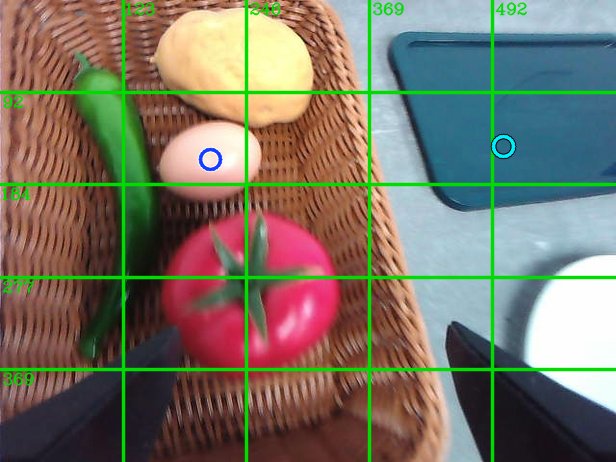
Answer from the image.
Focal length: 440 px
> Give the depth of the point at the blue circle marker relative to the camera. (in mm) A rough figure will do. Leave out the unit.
249
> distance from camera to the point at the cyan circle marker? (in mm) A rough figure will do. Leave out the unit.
355
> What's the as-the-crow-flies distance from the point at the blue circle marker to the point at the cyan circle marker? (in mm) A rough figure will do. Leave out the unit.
239
